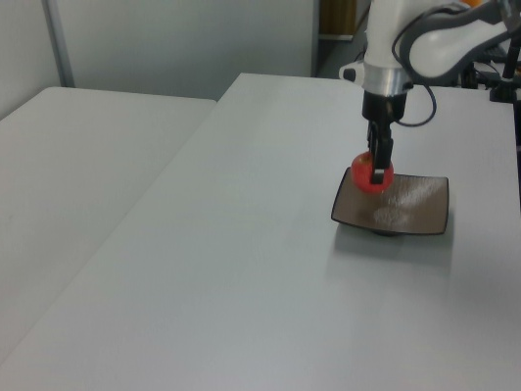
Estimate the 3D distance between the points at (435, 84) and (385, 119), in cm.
14.9
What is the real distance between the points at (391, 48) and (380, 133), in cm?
15.5
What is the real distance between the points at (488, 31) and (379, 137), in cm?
27.8
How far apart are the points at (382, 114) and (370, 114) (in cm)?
2.1
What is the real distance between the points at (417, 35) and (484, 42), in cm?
9.3
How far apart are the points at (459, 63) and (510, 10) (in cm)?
9.3
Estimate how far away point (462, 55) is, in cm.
87.8
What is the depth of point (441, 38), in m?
0.88
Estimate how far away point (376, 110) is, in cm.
107.0
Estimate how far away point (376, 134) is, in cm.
110.1
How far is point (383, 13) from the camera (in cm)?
97.4
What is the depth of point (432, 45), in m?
0.88
